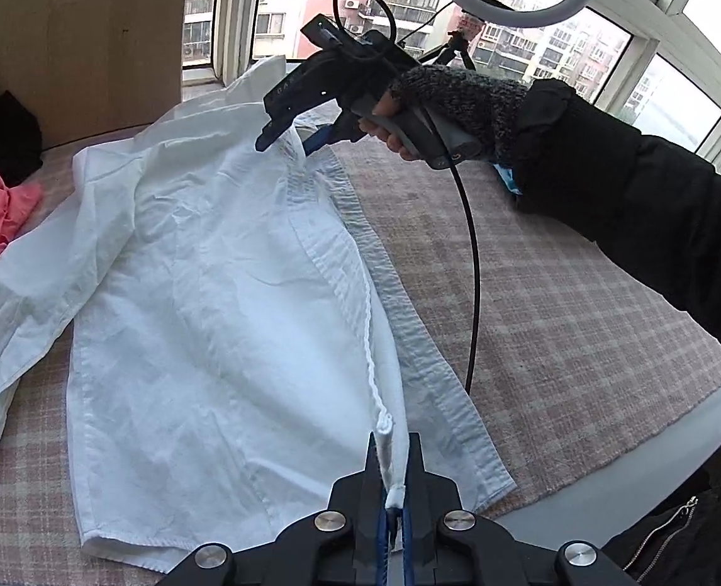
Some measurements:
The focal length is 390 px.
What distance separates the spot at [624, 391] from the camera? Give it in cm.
approx. 32.3 cm
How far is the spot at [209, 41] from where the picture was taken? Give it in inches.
approx. 21.0 in
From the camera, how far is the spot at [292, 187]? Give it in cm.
approx. 37.1 cm
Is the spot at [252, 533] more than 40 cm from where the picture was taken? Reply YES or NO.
NO
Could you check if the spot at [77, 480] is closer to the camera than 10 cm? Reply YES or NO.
NO
